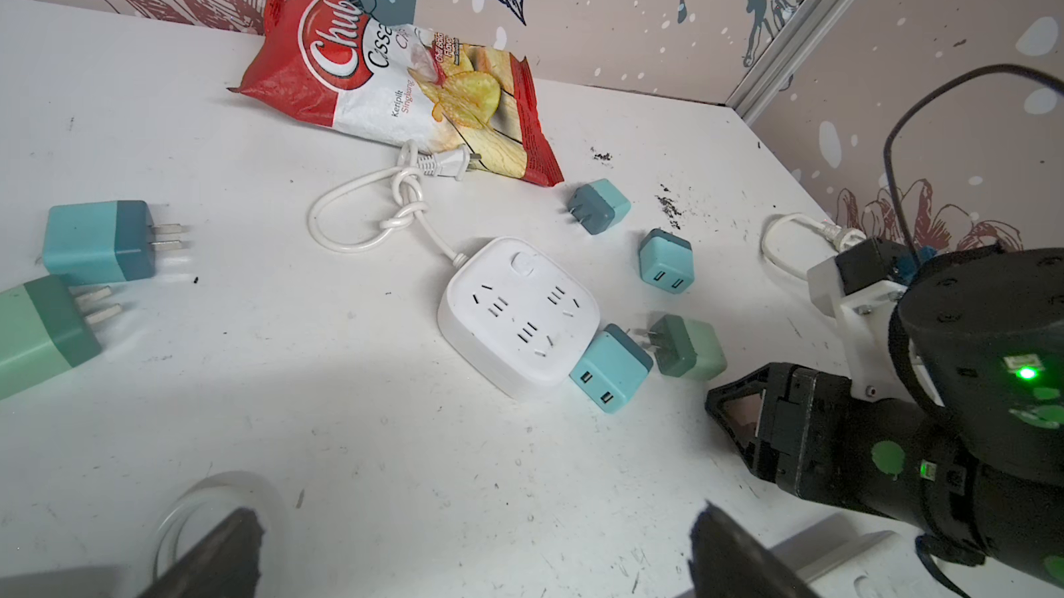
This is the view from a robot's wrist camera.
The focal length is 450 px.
Let me know whether the white power strip seen at (518, 317) exceeds 200 millimetres in width.

No

